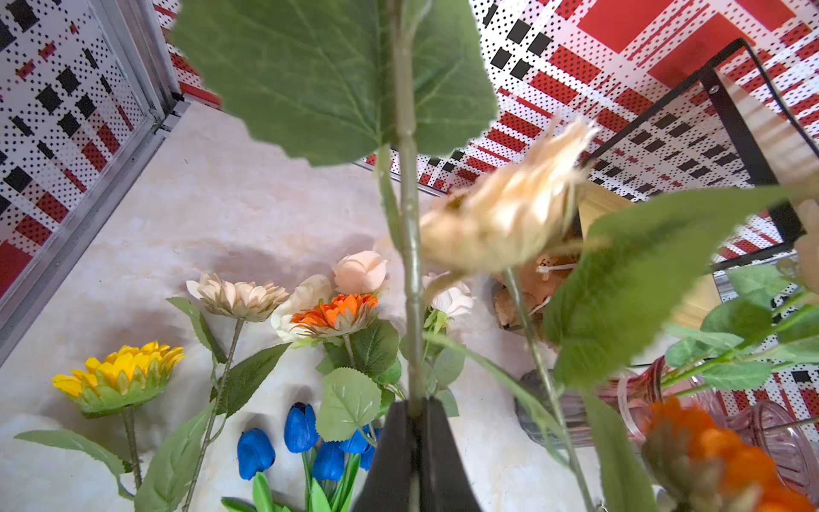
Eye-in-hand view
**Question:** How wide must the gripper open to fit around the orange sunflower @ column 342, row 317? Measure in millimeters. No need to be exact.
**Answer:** Approximately 38 millimeters.

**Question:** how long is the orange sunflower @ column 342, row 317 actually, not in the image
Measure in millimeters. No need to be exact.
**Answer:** Approximately 89 millimeters.

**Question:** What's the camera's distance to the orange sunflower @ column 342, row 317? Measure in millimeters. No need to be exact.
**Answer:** Approximately 316 millimeters.

